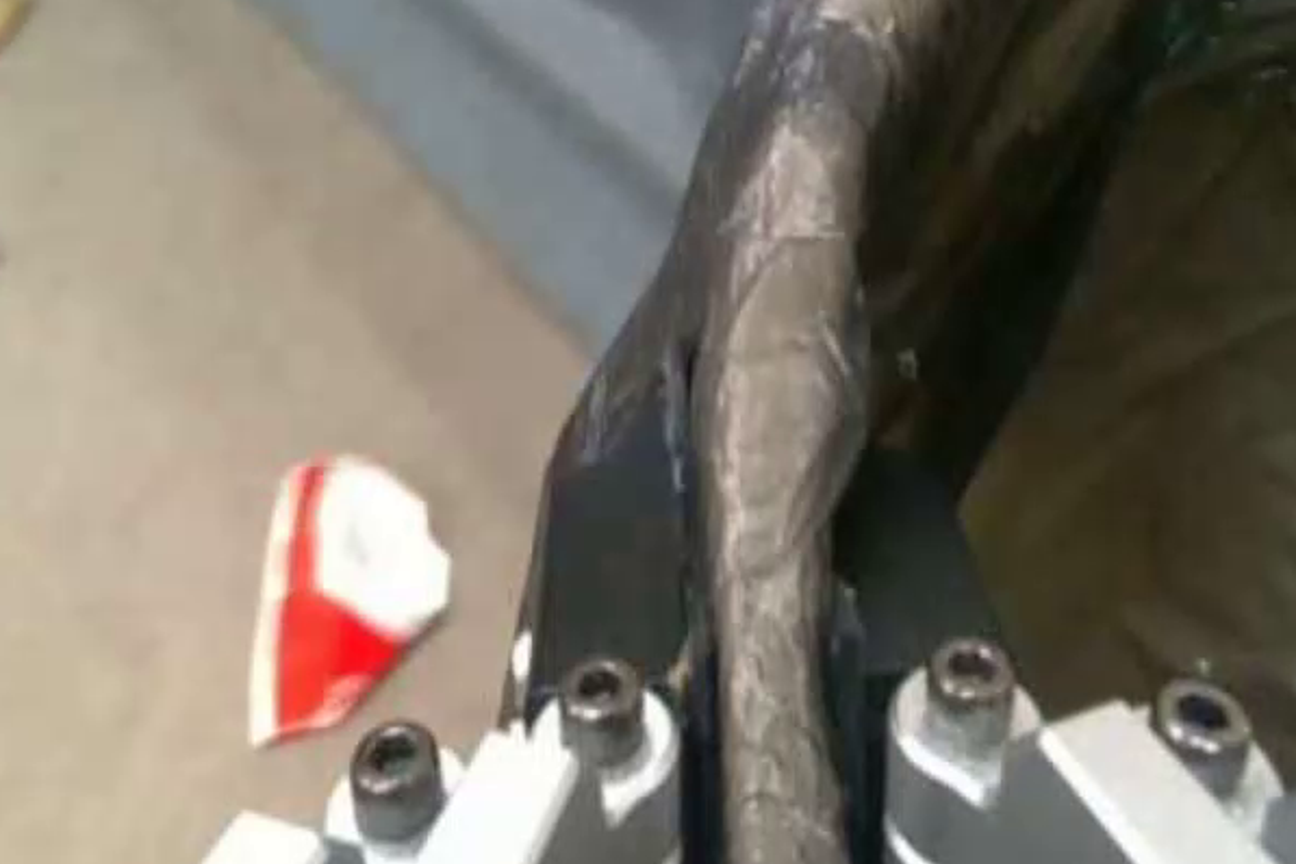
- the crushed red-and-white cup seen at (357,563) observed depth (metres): 0.631
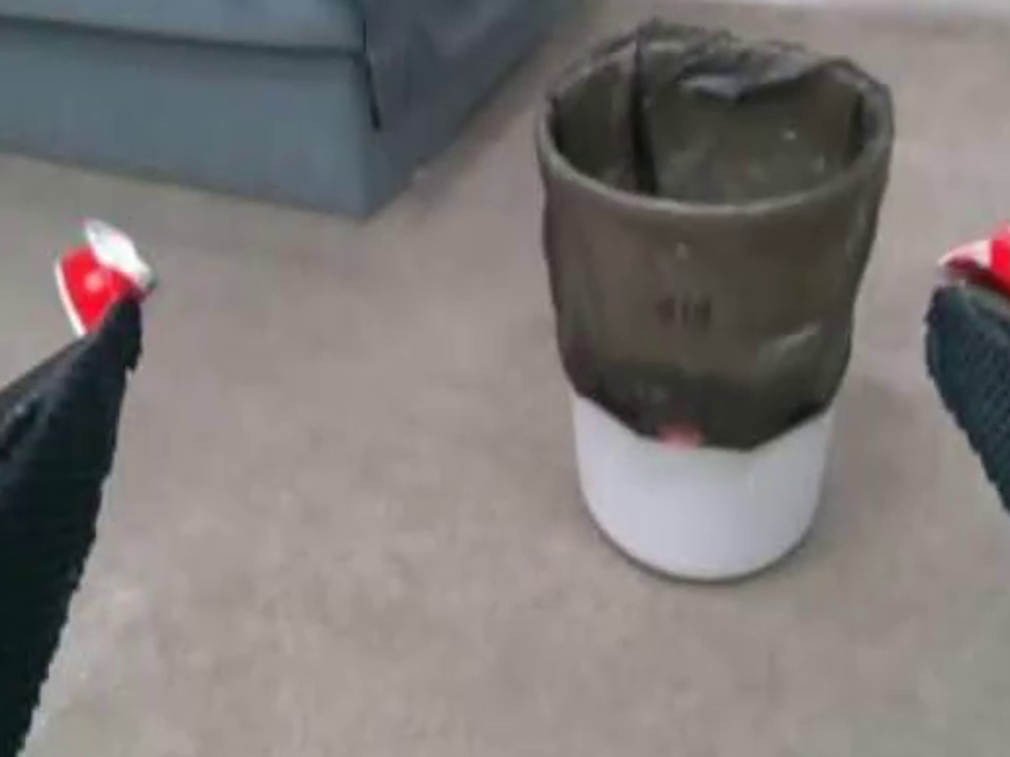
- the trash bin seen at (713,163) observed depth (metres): 0.831
